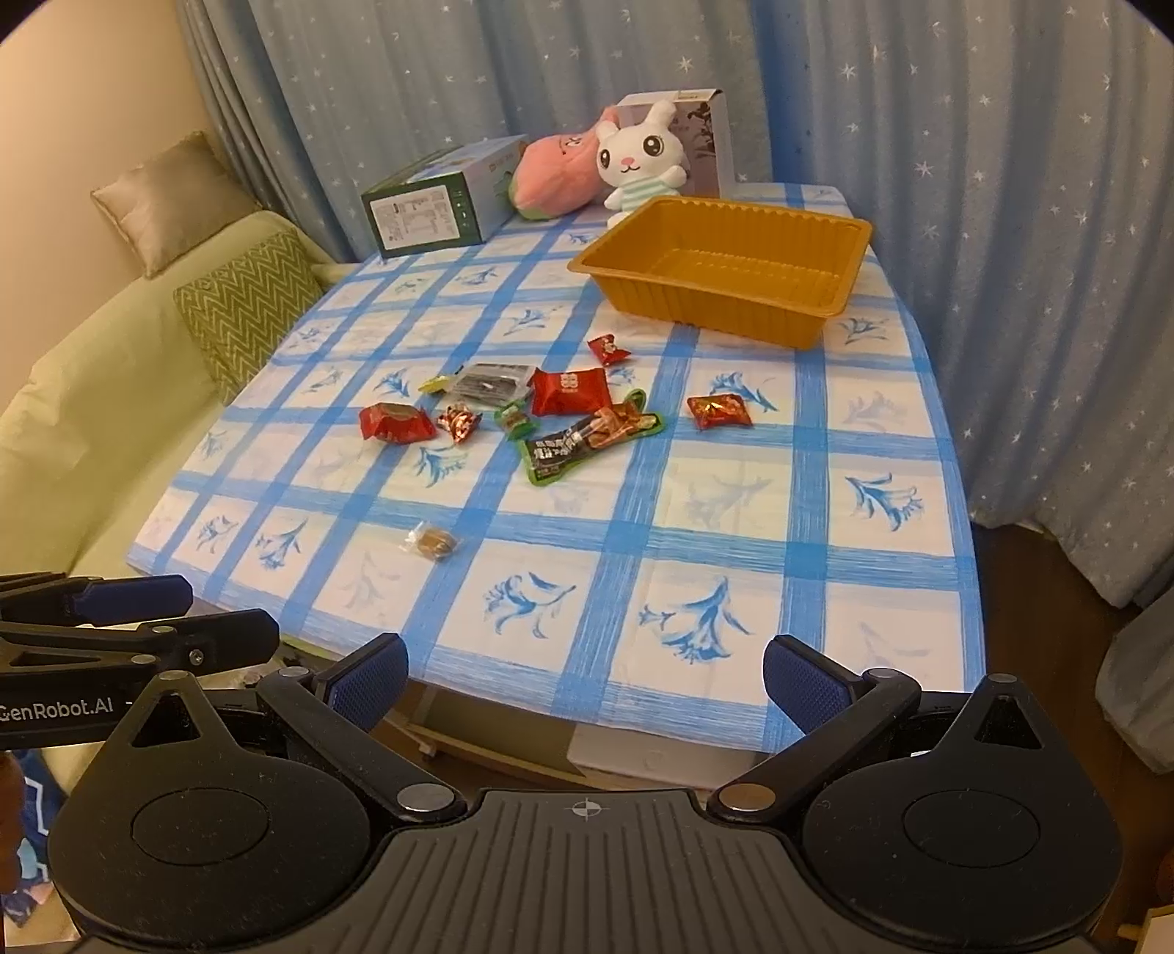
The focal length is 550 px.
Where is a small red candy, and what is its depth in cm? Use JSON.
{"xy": [564, 392], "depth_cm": 44.9}
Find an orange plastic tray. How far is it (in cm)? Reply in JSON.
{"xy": [764, 273], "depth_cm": 56.3}
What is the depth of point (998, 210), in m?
0.578
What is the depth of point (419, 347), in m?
0.600
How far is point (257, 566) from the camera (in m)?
0.422
